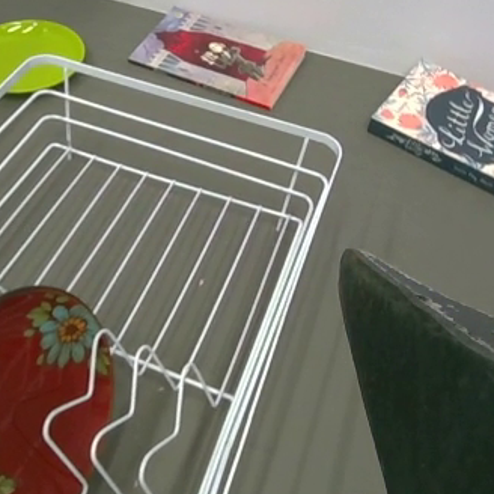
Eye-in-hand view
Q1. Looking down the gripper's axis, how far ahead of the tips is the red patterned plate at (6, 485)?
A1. 0.7 centimetres

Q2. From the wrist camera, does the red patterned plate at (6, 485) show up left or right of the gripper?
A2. left

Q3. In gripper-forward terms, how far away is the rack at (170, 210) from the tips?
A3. 27.8 centimetres

